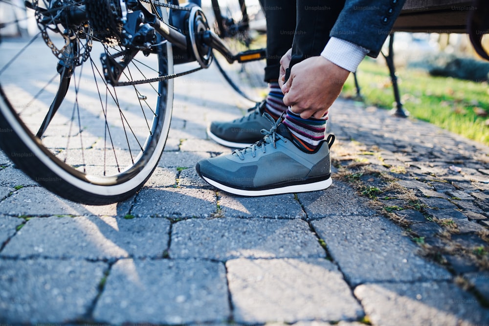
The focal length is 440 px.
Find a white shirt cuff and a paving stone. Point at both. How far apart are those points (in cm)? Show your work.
White shirt cuff: at (344, 54), depth ≈ 83.5 cm
Paving stone: at (243, 239), depth ≈ 83.9 cm
Difference across the image ≈ 39.8 cm
Depth difference = 83.9 - 83.5 = 0.4 cm
Total distance = sqrt(difference across the image^2 + depth difference^2) = sqrt(39.8^2 + 0.4^2) = 39.8 cm
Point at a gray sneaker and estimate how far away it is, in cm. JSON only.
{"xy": [270, 166], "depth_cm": 101.2}
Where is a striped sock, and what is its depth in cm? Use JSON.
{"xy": [306, 130], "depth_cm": 101.7}
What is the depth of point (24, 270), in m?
0.728
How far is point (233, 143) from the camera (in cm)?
133.4
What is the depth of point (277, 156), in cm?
101.8
